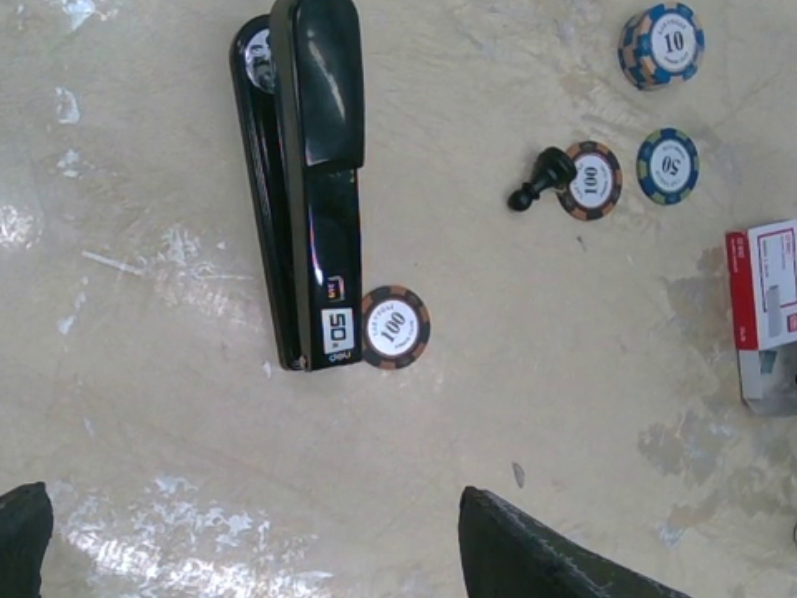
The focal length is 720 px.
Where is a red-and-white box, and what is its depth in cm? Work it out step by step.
Pixel: (764, 248)
Edge pixels: (762, 227), (773, 349)
Apparent size = sqrt((773 - 762)^2 + (349 - 227)^2) = 122 px
Real size ≈ 6.8 cm
Distance = focal length * real size / apparent size = 720 * 6.8 / 122 = 40.1 cm
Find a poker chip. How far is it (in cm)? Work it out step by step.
Pixel: (392, 306)
Edge pixels: (395, 286), (395, 367)
Apparent size = 367 - 286 = 81 px
Real size ≈ 3.8 cm
Distance = focal length * real size / apparent size = 720 * 3.8 / 81 = 33.8 cm
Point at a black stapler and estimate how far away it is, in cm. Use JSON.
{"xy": [294, 57], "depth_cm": 24.7}
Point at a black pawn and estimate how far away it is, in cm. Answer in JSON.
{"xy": [553, 173], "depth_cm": 34.2}
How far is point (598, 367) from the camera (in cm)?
38.0
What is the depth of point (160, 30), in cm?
29.6
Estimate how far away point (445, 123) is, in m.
0.339
